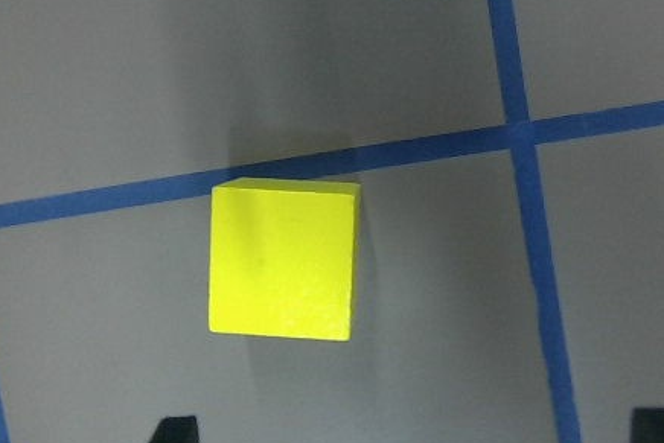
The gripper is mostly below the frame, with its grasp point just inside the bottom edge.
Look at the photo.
How far does the block lie from the point of view of this shot in m? No need to be exact. Format: JSON
Answer: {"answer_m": 0.24}
To get the block straight ahead of the gripper, up or down in its camera view? Format: JSON
Answer: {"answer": "up"}
What is the lateral distance, with direction, from the gripper tips to the block in m? No need to be exact. Format: JSON Positive means left.
Answer: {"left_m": 0.04}
